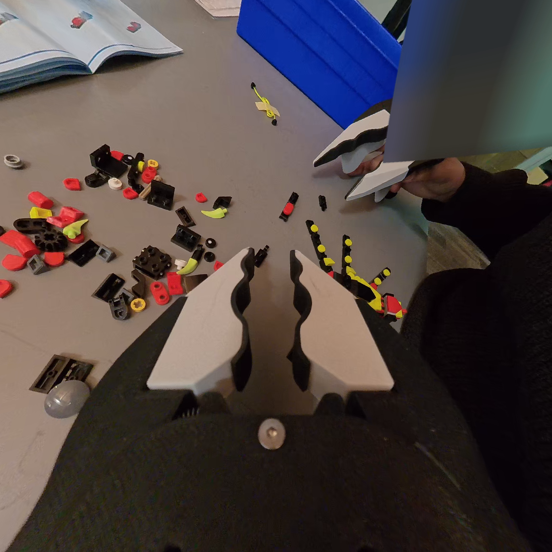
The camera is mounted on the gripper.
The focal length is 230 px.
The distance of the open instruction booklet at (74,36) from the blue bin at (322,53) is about 30.6 cm.
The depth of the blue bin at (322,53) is 34.1 cm.
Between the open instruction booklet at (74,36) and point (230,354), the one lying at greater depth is the open instruction booklet at (74,36).
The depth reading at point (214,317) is 8.5 cm.
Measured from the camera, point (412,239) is 34.6 cm away.
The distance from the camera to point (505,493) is 14.2 cm.
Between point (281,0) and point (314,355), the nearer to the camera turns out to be point (314,355).
